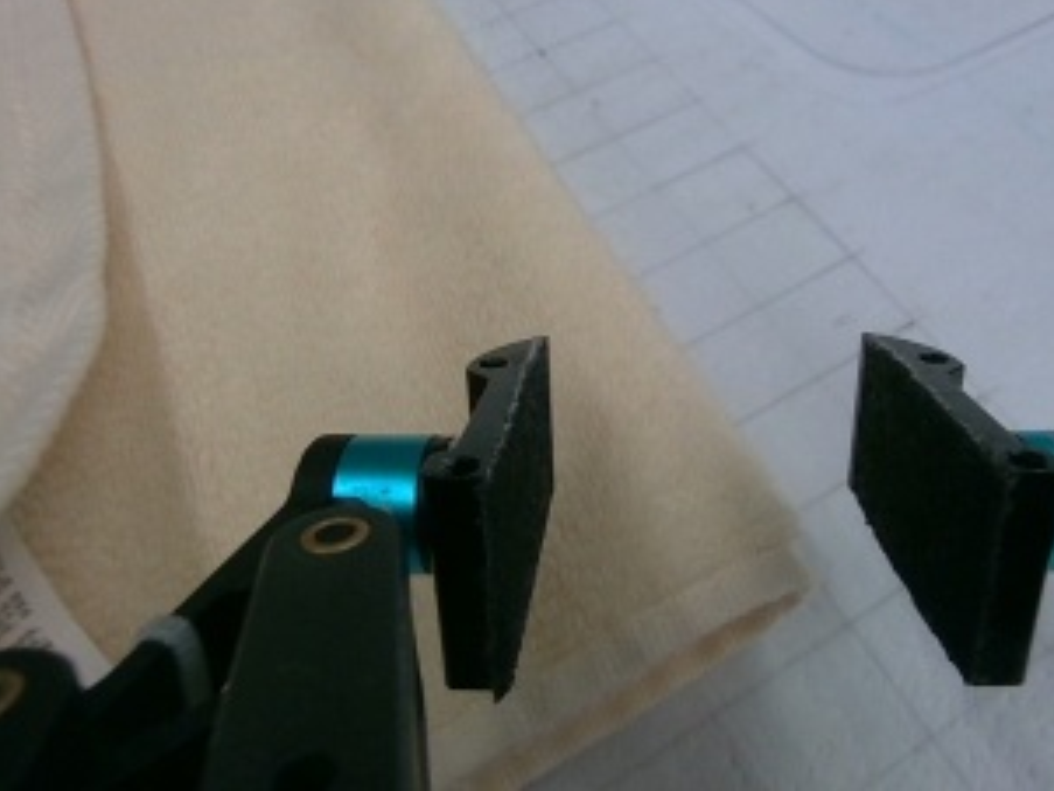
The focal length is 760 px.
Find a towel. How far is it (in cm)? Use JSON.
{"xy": [351, 239], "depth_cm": 16.3}
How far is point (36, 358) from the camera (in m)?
0.150
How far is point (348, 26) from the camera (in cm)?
19.8
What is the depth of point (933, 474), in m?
0.083
